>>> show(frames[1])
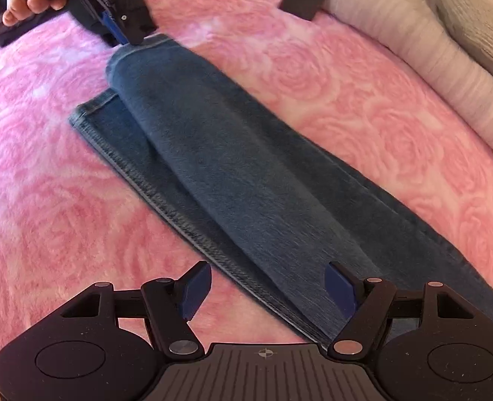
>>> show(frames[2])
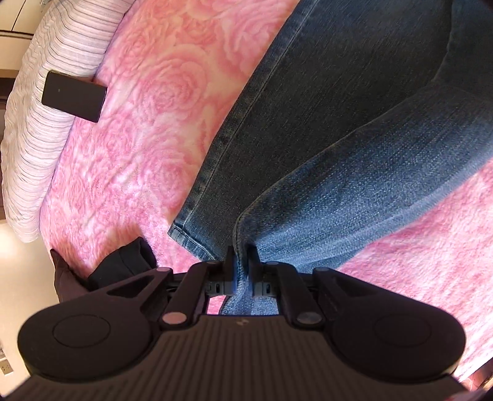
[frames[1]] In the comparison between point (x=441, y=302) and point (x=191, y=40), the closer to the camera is point (x=441, y=302).
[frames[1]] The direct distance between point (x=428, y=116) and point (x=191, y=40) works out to thirty-nine centimetres.
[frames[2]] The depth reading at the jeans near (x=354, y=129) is eighteen centimetres.
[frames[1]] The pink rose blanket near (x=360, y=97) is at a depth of thirty-five centimetres.
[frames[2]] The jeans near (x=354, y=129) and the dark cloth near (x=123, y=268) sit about thirty-eight centimetres from each other.
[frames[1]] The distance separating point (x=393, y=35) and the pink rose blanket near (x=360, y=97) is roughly twenty-one centimetres.
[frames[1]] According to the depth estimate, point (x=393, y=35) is forty-one centimetres from the camera.
